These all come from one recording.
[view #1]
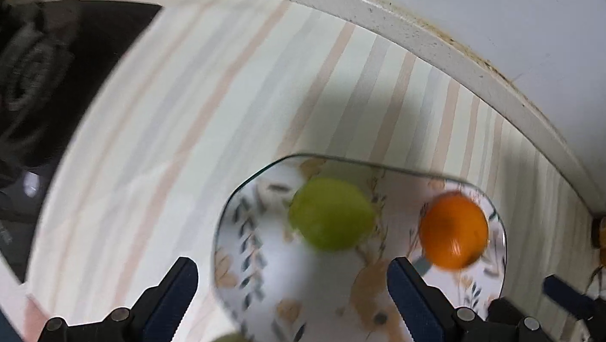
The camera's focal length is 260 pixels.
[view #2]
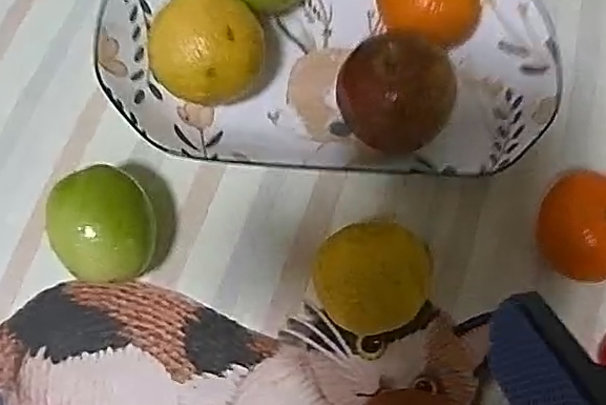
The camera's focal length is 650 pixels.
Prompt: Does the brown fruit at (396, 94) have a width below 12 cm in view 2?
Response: Yes.

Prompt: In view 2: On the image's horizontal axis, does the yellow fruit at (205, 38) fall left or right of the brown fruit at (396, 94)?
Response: Left.

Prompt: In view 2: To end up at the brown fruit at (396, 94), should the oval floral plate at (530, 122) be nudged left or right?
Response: Left.

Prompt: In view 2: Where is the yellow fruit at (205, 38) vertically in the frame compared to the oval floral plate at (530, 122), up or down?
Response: Up.

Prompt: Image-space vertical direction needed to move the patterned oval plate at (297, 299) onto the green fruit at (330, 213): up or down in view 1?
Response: Up.

